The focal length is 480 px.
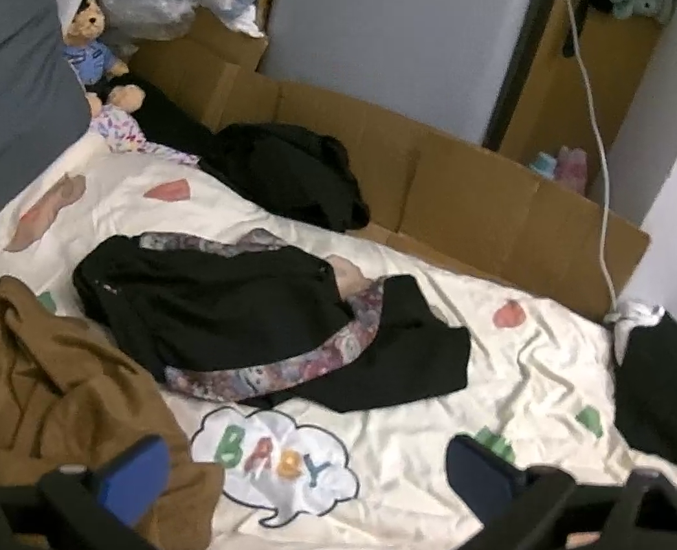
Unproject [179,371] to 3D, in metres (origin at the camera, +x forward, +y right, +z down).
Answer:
(0.475, -0.167, 0.100)

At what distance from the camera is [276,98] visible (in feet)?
2.833

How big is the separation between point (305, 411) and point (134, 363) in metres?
0.192

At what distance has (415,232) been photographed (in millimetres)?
890

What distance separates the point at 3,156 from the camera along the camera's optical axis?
1.788 feet

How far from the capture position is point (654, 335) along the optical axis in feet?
2.269

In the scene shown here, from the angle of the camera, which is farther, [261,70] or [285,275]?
[261,70]

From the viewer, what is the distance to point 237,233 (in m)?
0.732

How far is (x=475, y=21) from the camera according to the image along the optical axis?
28.01 inches

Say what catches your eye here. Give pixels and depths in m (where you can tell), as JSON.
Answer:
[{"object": "teddy bear", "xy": [94, 46], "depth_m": 0.750}, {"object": "cream sheet", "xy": [440, 440]}, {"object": "bunched black garment", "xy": [291, 175], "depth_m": 0.783}, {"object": "crumpled brown garment", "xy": [39, 382], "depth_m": 0.387}]

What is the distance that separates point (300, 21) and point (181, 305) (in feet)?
1.965

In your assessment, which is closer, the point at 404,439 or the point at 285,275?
the point at 404,439

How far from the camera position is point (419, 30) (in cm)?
75.0

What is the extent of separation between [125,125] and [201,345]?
55.3 centimetres

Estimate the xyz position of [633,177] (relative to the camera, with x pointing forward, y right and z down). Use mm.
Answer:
(783, 572, -202)

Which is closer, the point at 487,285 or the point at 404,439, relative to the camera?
the point at 404,439

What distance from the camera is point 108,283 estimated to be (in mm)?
536

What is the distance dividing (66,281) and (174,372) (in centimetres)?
23.1
